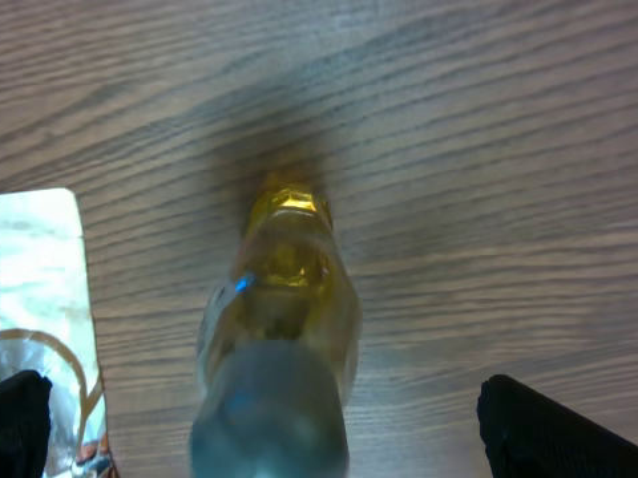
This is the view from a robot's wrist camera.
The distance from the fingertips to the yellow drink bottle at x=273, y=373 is 1.3 cm.
